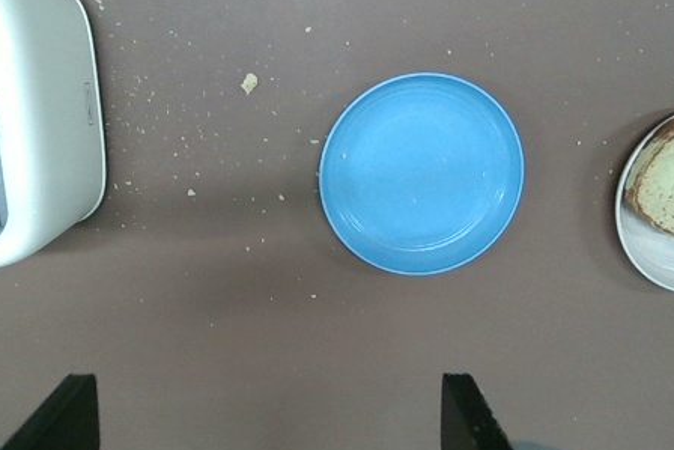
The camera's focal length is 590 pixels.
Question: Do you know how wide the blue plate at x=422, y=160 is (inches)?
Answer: Maybe 8 in.

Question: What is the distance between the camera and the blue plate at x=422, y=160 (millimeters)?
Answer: I'd say 579 mm.

